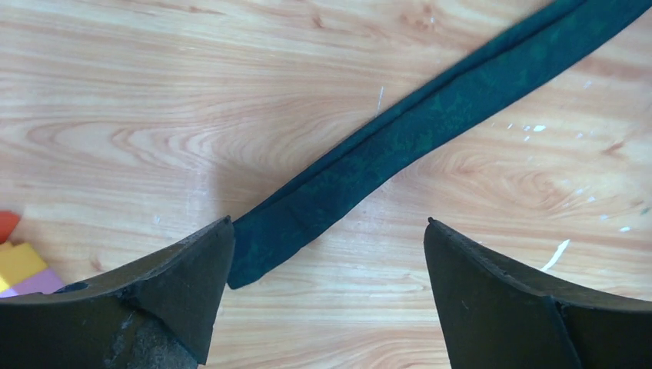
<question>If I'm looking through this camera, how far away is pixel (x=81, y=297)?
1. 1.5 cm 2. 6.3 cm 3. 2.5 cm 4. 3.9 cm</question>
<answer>2.</answer>
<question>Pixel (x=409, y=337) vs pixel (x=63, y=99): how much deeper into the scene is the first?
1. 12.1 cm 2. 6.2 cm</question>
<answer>2.</answer>
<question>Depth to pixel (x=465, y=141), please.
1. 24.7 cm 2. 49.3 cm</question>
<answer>1.</answer>
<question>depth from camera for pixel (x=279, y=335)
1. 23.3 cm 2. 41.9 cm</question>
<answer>1.</answer>
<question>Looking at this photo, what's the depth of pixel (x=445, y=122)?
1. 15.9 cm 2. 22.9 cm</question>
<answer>2.</answer>
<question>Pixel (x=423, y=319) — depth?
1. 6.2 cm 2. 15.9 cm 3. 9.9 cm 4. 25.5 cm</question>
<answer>4.</answer>
